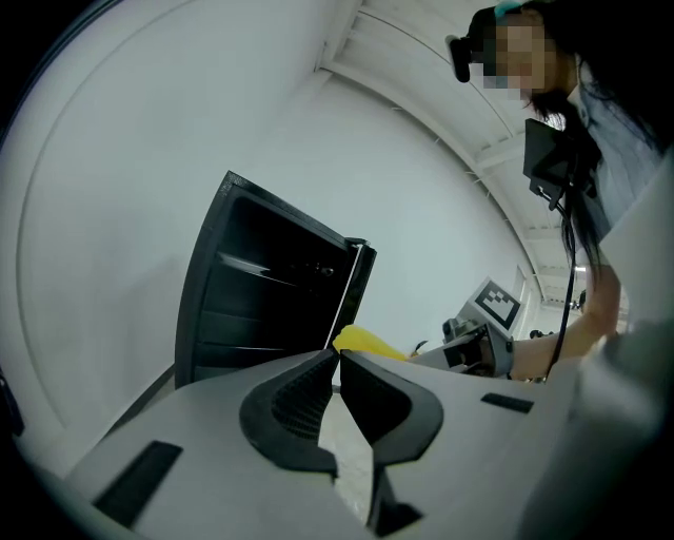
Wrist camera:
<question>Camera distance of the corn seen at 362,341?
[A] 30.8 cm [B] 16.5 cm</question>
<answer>B</answer>
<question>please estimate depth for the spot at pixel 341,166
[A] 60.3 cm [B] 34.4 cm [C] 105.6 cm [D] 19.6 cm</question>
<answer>C</answer>
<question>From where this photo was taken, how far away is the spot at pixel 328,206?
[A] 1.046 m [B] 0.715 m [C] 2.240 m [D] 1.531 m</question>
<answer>A</answer>
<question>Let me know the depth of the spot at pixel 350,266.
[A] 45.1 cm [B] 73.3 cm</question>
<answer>A</answer>
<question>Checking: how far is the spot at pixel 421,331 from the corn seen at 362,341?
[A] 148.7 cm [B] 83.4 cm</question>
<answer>A</answer>
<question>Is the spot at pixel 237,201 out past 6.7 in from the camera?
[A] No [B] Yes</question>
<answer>B</answer>
